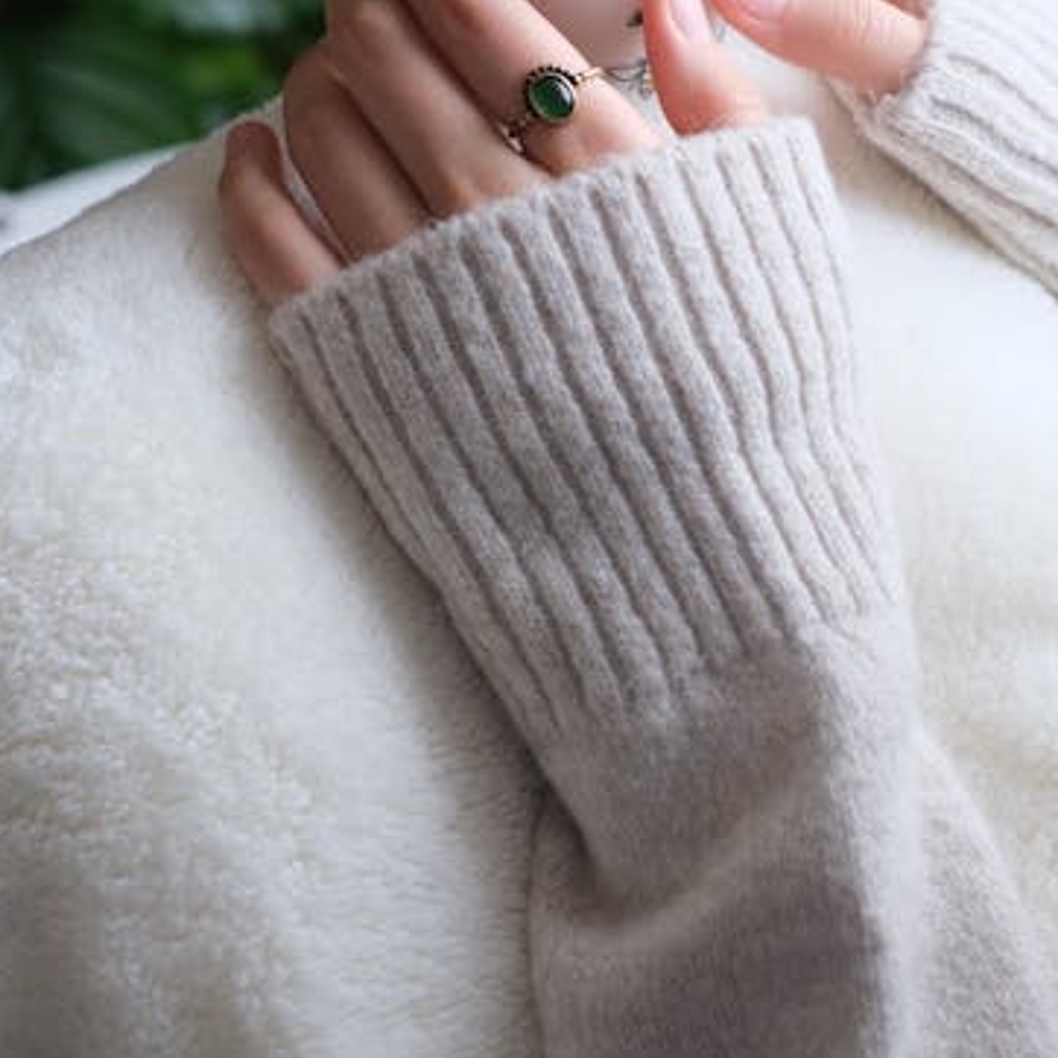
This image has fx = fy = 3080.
> Estimate the ribbed knit cuff located at (612, 422)'s real width, not how big it looks in the image.
around 3.9 in
> How far is the ribbed knit cuff located at (612, 422) from where the picture was taken?
around 22.6 in
